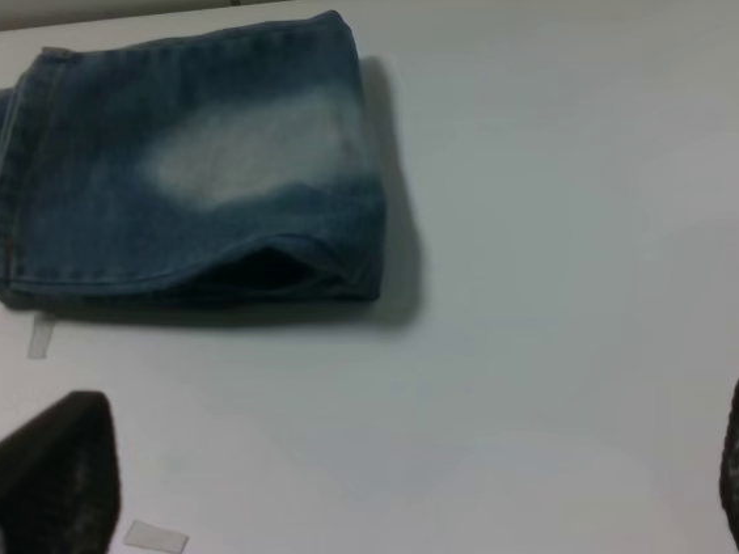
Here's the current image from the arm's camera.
**What's the straight-line gap from fingertip to the gathered denim? (in centimeters) Number only.**
40.8

